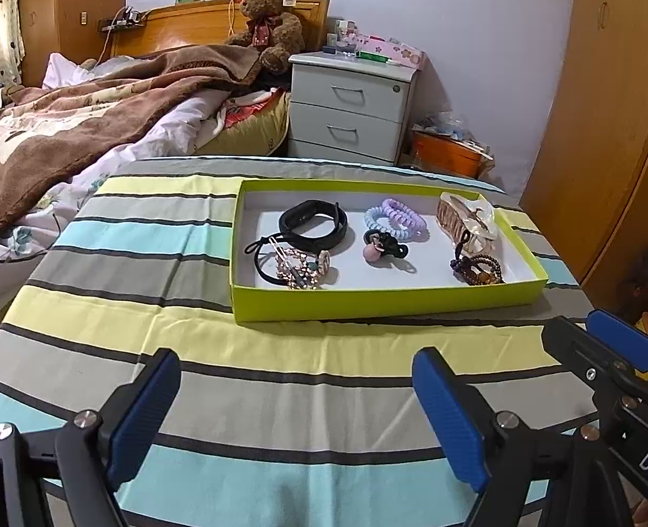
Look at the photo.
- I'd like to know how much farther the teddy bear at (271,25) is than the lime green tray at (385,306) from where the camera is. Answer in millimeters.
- roughly 752 mm
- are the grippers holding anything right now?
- no, nothing
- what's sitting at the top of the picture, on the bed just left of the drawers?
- a brown teddy bear
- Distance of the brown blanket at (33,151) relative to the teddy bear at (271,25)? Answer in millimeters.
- roughly 936 mm
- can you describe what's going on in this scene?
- this is a bedroom with a striped cloth spread over a surface in front, and a shallow box of hair ties and other accessories sitting on it. black and blue gripper jaws reach in from the bottom corners and right side. behind that there's an unmade bed, a small set of drawers and some wooden furniture.
